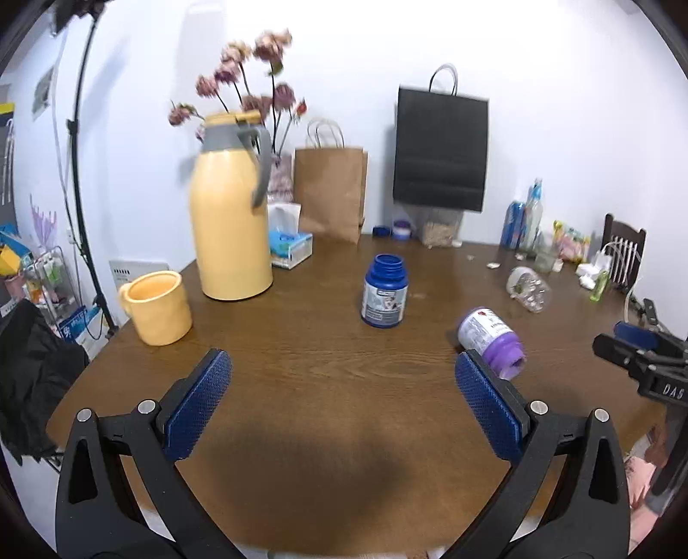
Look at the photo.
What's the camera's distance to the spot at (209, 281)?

41.5 cm

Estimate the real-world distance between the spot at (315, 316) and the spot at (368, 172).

52.0 cm

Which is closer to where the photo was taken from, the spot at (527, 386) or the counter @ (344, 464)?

The counter @ (344, 464)

